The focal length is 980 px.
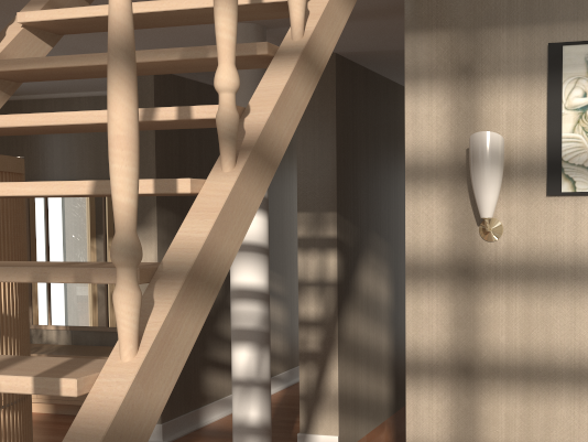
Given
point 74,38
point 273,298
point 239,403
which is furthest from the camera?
point 273,298

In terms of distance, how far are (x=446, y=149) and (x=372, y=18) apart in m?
1.69

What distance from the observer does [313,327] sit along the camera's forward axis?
587 cm

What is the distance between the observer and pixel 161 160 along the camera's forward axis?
631 centimetres

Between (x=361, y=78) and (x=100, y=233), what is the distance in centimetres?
253

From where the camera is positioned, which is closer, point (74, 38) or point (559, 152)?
point (559, 152)

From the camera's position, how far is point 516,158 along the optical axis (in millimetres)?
3203

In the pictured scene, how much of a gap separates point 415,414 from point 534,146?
3.27 feet

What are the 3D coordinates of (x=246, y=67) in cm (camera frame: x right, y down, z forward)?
(-12, -40, 260)

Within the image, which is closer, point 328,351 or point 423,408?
point 423,408

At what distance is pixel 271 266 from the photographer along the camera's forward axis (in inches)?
315

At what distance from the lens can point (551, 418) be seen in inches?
125

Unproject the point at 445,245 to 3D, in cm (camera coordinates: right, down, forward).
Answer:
(51, 8, 329)

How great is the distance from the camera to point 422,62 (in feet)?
10.9

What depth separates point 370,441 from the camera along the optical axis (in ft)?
21.2

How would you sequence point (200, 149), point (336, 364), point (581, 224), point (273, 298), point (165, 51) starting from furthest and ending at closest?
point (273, 298) → point (200, 149) → point (336, 364) → point (581, 224) → point (165, 51)

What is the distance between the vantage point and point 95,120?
2.31m

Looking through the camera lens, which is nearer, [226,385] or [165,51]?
[165,51]

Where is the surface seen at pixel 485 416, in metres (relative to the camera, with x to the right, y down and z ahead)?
(0.65, 0.66, 3.24)

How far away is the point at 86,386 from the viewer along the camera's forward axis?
5.34 feet

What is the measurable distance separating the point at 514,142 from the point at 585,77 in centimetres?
30

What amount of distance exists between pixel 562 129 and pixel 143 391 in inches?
76.5

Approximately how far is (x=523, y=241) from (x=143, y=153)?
3.55 meters
